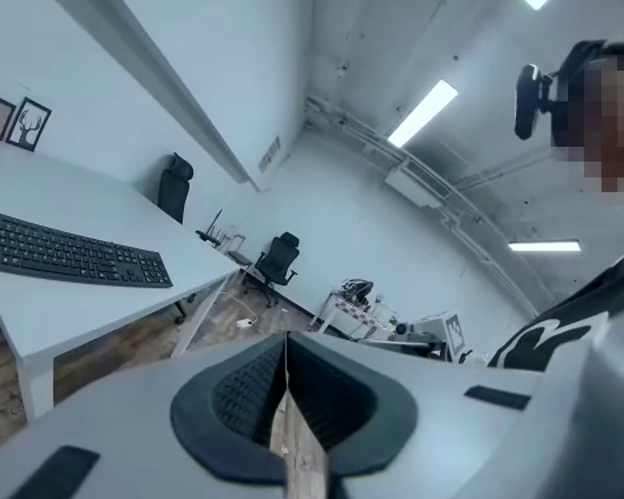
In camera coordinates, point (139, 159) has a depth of 97 cm.
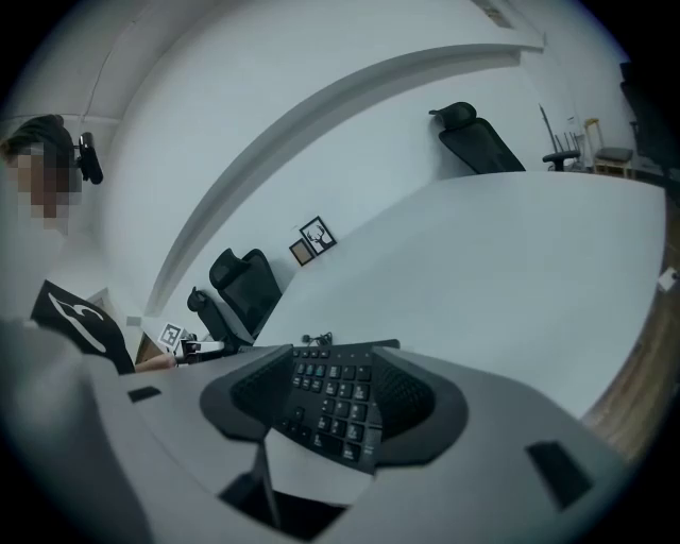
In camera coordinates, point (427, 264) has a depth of 27 cm.
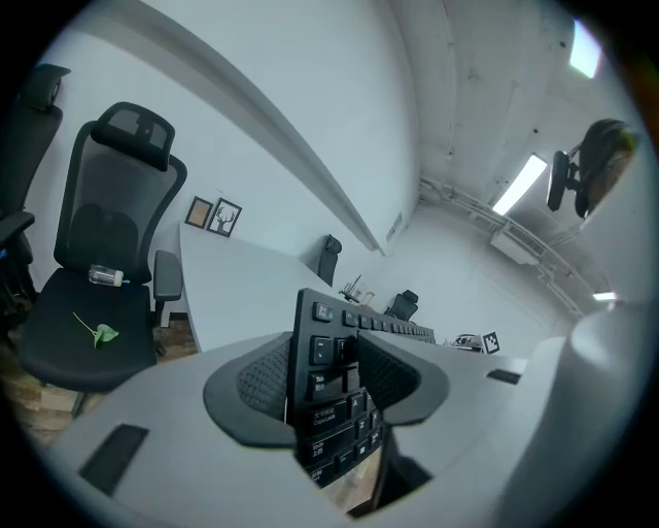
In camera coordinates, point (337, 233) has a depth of 136 cm.
